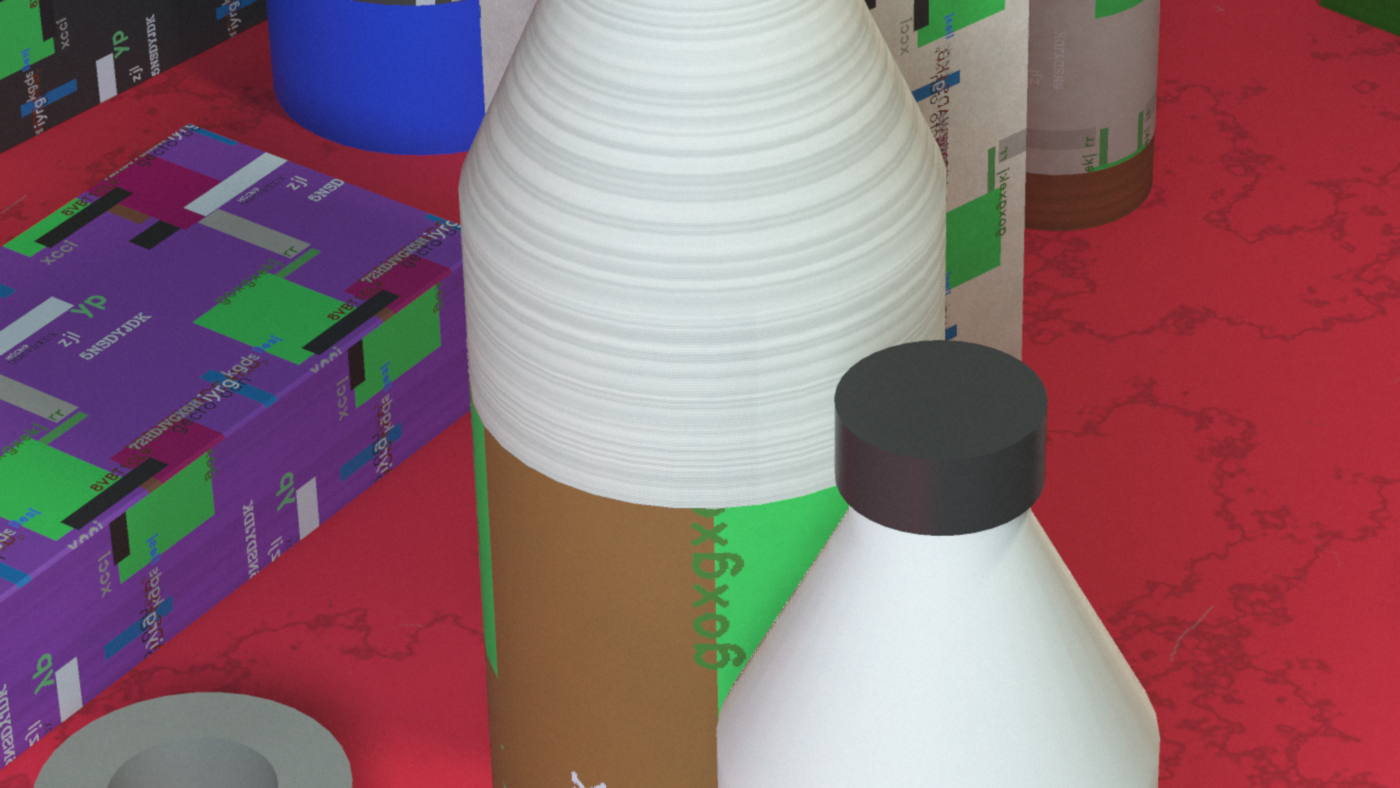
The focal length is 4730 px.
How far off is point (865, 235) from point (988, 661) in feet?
0.25

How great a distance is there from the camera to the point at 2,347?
0.97 m

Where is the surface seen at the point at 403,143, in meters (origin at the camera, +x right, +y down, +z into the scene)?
(-0.069, -0.058, 1.101)

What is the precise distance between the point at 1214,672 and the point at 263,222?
22.7 centimetres

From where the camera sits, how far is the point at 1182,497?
0.98m

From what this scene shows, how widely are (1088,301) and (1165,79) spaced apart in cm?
9.9

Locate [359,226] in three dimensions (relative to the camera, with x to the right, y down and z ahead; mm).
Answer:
(-72, -36, 1005)

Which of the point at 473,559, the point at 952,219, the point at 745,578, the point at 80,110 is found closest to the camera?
the point at 745,578

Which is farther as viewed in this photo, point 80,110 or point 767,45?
point 80,110

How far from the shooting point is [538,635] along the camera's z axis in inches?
29.66

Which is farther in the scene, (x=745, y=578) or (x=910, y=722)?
(x=745, y=578)

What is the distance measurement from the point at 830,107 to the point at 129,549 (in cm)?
26.7

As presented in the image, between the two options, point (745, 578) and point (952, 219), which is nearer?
point (745, 578)

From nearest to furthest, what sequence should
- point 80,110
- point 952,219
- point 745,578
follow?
point 745,578 < point 952,219 < point 80,110

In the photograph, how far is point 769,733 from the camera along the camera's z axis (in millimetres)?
683

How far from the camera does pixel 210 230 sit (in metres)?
1.00

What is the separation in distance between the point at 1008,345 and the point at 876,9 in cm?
9.1

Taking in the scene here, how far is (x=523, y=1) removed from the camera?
0.86m

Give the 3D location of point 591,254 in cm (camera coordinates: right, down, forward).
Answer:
(-1.6, -2.1, 70.7)

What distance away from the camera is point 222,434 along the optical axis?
94.2 cm

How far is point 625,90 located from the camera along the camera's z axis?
27.59 inches

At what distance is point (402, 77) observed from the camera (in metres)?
1.09
